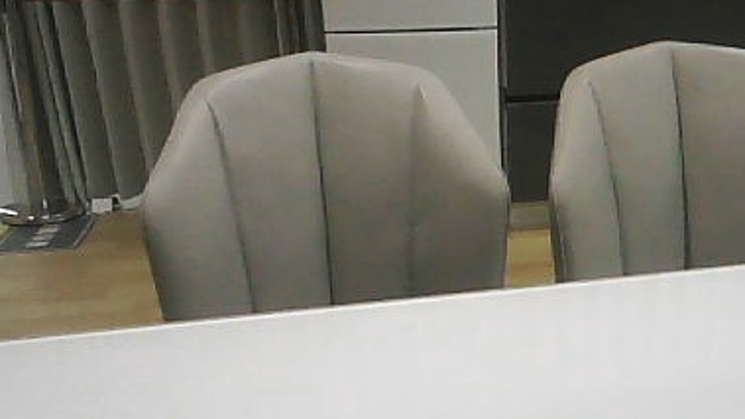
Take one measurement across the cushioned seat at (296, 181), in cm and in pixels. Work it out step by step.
Actual span ~ 41.6 cm
Edges: (145, 197), (491, 161)
Span in the image = sqrt((491 - 145)**2 + (197 - 161)**2) = 348 px
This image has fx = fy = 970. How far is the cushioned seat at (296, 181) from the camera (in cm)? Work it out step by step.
Distance from the camera = focal length * actual span / span in the image = 970 * 41.6 / 348 = 116.0 cm
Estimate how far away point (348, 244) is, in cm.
128.3
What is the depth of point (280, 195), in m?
1.236
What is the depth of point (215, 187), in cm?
117.6
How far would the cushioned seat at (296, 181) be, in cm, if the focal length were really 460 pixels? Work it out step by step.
Distance from the camera = focal length * actual span / span in the image = 460 * 41.6 / 348 = 55.0 cm
